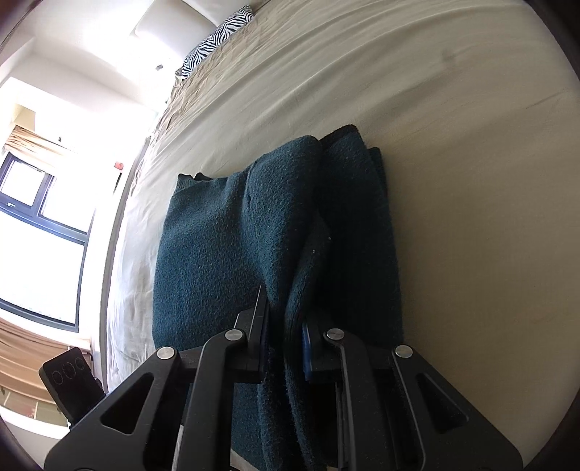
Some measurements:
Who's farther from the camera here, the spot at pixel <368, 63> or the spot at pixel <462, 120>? The spot at pixel <368, 63>
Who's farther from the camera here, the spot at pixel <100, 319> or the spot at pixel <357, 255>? The spot at pixel <100, 319>
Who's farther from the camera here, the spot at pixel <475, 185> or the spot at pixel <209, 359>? The spot at pixel <475, 185>
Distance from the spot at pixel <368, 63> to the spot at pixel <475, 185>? Approximately 228 mm
